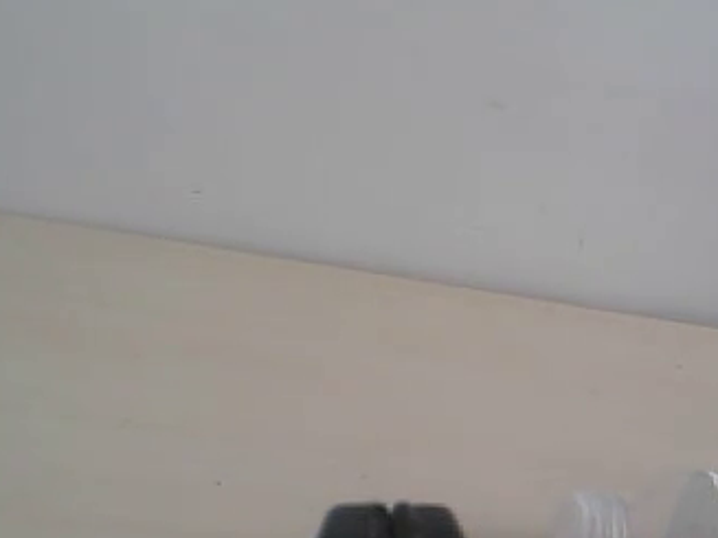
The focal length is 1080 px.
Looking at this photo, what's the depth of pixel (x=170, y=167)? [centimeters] about 67.5 centimeters
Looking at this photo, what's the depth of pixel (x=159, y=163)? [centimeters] about 67.3 centimeters
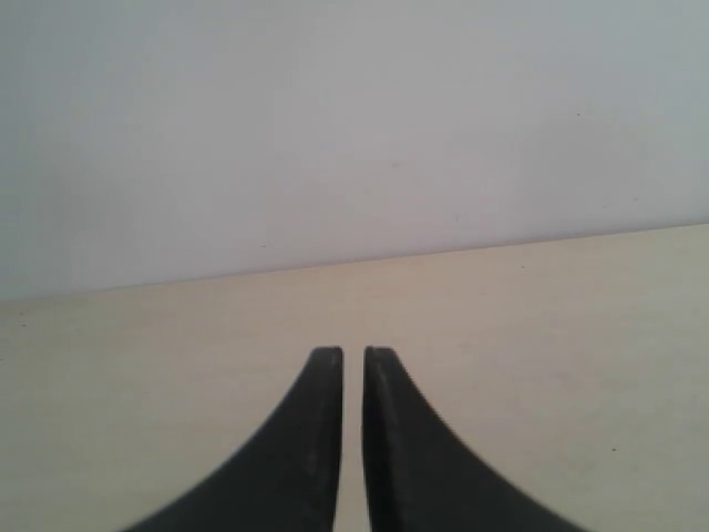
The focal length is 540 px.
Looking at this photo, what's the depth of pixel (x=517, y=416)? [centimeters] about 42.8 centimeters
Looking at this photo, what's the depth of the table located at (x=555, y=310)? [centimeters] about 56.9 centimeters
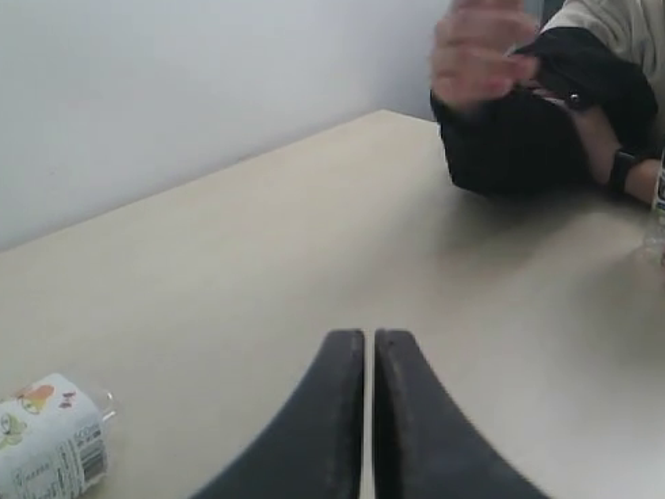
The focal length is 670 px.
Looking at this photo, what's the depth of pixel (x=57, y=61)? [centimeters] about 65.3 centimeters
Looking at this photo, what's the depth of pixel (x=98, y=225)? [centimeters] about 72.5 centimeters
